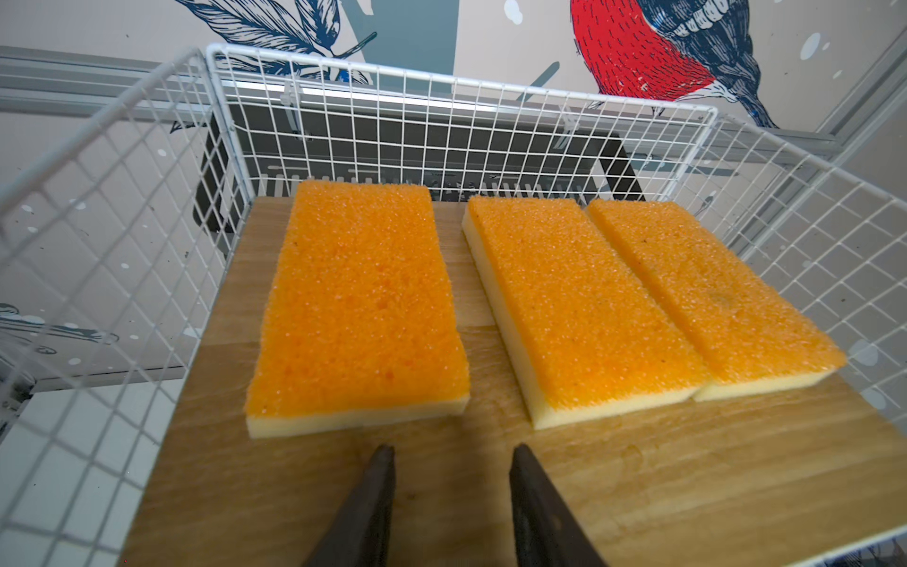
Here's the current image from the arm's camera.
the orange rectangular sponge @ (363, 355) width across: 6.6 centimetres.
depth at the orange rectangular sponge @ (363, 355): 10.4 centimetres.
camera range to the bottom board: 11.8 centimetres.
